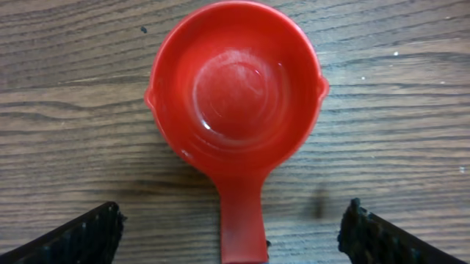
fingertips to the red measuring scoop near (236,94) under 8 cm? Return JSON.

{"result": true}

